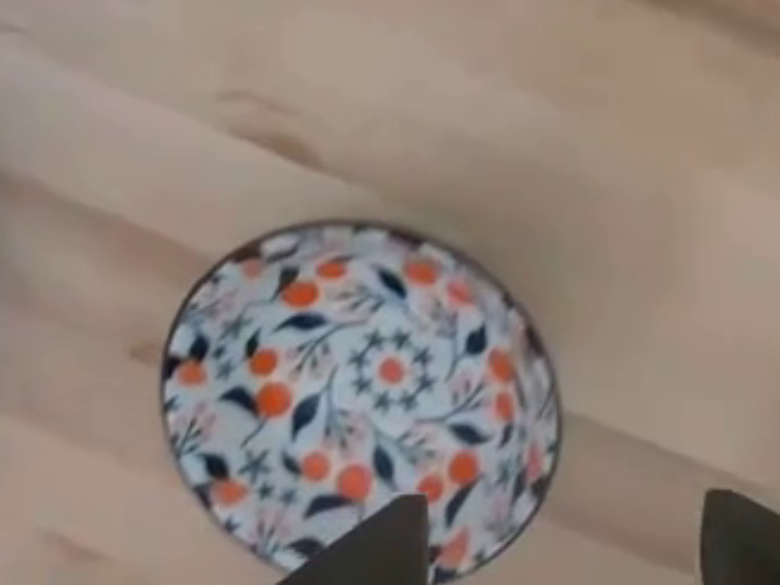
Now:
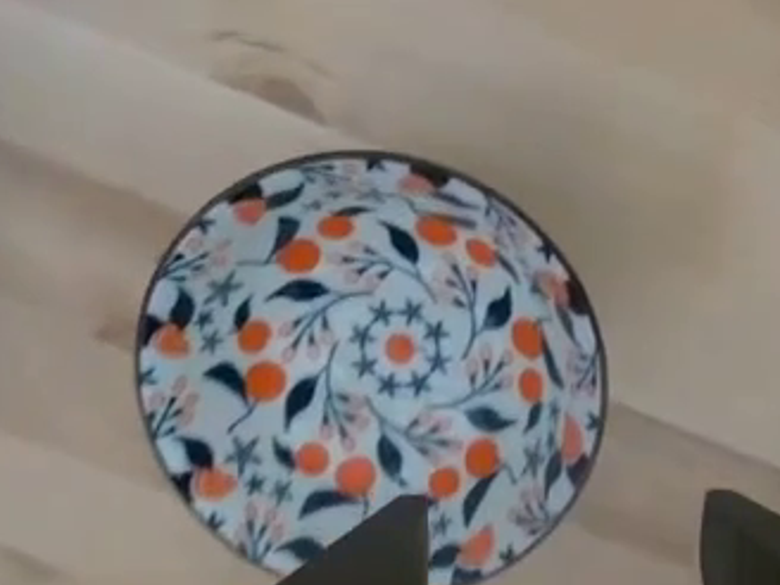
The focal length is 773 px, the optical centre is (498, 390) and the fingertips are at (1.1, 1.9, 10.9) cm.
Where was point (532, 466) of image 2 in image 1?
[503, 479]
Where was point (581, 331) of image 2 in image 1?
[539, 370]
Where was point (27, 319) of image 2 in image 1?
[69, 341]
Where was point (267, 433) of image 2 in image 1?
[276, 446]
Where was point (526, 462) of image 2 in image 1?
[499, 475]
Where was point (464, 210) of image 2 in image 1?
[440, 263]
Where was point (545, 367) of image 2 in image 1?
[515, 393]
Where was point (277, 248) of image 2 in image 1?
[280, 289]
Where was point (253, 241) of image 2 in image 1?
[258, 287]
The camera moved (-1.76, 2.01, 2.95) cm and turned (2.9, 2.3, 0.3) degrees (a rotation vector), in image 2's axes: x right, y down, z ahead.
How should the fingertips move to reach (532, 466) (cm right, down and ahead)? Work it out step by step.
In image 1: (503, 479)
Lens distortion: small
Without the rotation = (503, 479) rotated by (-2.9, -2.3, -0.3) degrees = (472, 519)
Shift in x = 472 - 532 = -60 px
Pixels from centre = 472 - 498 = -26 px
Depth = (focal length × move right - pixels from centre × move ahead) / shift = (773 × (-1.76) - (-26) × 2.95) / (-60) = (-1360.48 - (-76.7)) / (-60) = -1283.78 / (-60) = 21.4 cm
Right of the camera = (x - centre x) × depth / focal length = (532 - 498) × 21.4 / 773 = 0.9 cm
Down from the camera = (y - centre y) × depth / focal length = (466 - 390) × 21.4 / 773 = 2.1 cm
Offset = (right, down, depth) - fingertips = (0.9, 2.1, 21.4) - (1.1, 1.9, 10.9) = (-0.2, 0.2, 10.5) cm
If I closed now, would that point be between the fingertips? no
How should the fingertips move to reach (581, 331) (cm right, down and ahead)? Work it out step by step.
In image 1: (539, 370)
Lens distortion: small
Without the rotation = (539, 370) rotated by (-2.9, -2.3, -0.3) degrees = (508, 409)
Shift in y = 409 - 331 = 78 px
Pixels from centre = 409 - 390 = 19 px
Depth = (focal length × move down - pixels from centre × move ahead) / shift = (773 × 2.01 - 19 × 2.95) / 78 = (1553.73 - 56.05) / 78 = 1497.68 / 78 = 19.2 cm
Right of the camera = (x - centre x) × depth / focal length = (581 - 498) × 19.2 / 773 = 2.1 cm
Down from the camera = (y - centre y) × depth / focal length = (331 - 390) × 19.2 / 773 = -1.5 cm
Offset = (right, down, depth) - fingertips = (2.1, -1.5, 19.2) - (1.1, 1.9, 10.9) = (1.0, -3.4, 8.3) cm
If I closed now, would that point be between the fingertips? no
